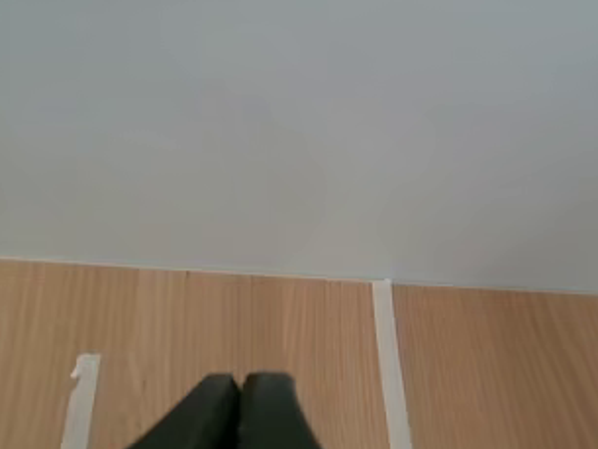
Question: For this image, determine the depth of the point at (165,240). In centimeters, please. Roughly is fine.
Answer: 43 centimeters

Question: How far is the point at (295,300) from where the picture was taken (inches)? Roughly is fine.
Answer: 18 inches

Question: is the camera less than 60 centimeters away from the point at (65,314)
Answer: Yes

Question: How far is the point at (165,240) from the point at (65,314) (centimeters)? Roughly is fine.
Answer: 7 centimeters

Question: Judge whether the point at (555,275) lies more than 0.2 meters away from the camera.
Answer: Yes

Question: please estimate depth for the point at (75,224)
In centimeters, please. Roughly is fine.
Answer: 42 centimeters

